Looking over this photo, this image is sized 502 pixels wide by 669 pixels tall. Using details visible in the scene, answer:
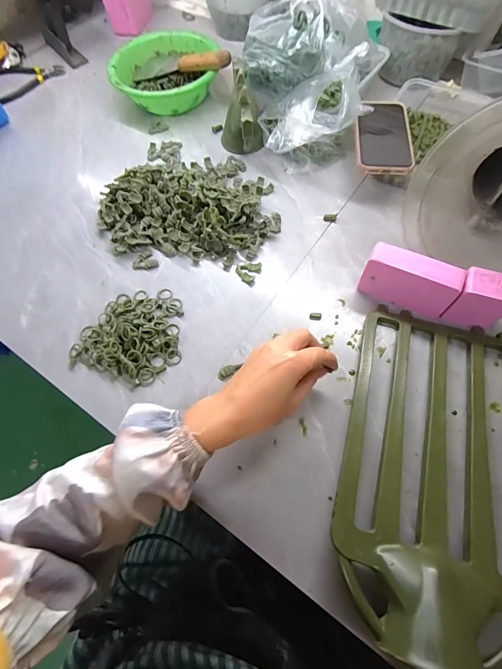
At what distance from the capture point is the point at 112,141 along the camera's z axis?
61.8cm

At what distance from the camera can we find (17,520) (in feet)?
0.836

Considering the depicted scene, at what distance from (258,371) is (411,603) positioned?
22.2cm

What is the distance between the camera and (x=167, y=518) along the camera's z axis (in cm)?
48.9

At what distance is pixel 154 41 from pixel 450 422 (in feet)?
2.712

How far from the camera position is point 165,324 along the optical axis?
44.4 cm

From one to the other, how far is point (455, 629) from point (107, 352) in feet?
1.401

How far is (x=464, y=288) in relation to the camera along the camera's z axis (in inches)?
14.93

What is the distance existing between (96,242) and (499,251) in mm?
567

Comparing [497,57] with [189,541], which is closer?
[189,541]

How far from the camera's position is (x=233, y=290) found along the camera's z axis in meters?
0.469

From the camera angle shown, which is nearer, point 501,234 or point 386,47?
point 501,234

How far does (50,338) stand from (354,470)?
41.0 cm

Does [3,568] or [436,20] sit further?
[436,20]

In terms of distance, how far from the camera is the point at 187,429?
11.53 inches

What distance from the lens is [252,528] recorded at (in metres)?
0.346

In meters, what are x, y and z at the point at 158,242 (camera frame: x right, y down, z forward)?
(-0.138, -0.138, 0.499)

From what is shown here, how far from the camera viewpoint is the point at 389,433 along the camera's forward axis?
0.355 metres

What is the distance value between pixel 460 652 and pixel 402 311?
1.087 ft

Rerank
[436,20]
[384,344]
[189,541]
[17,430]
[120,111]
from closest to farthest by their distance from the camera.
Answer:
[384,344] < [189,541] < [436,20] < [120,111] < [17,430]

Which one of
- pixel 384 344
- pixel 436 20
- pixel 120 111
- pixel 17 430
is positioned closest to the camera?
pixel 384 344

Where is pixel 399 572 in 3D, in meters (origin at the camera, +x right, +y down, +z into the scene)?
(0.125, 0.200, 0.281)

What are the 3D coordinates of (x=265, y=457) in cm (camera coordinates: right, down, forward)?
(1.6, 13.8, 37.4)
